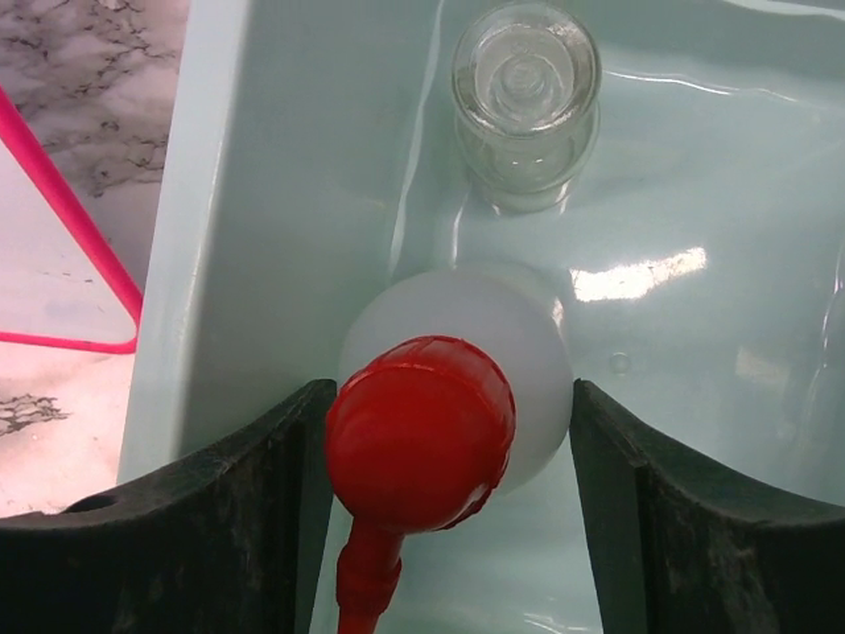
### closer to the fingertips — the pink-framed whiteboard at (21,280) or the red nozzle?
the red nozzle

### Say left or right: where is the gripper relative to the teal bin at (780,254) in the picture?
left

### If a person carried the teal bin at (780,254) to the red nozzle, would they be moving it farther from the camera or closer to the camera?
closer

### To drag the red nozzle across to the teal bin at (780,254), does it go up or down in the image?
up

